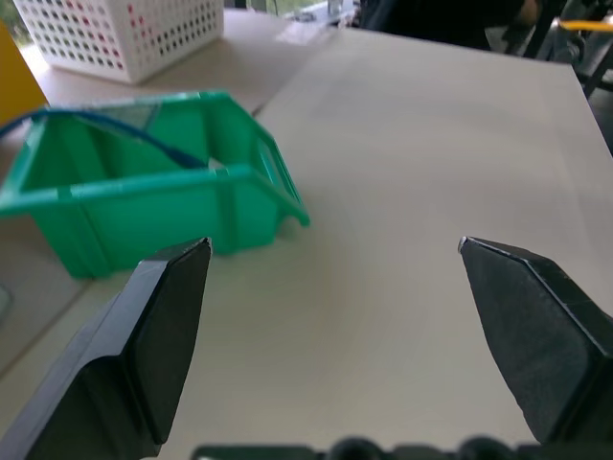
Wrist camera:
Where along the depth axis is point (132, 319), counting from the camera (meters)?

0.064 m.

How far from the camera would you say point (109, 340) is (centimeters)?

Looks like 6.2 cm.

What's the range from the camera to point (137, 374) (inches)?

Point (137, 374) sits about 2.4 in away.

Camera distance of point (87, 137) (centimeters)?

It's roughly 29.5 cm from the lens.

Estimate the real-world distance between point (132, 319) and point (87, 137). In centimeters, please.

It comes to 28.5 cm.

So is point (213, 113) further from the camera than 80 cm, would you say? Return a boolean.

False

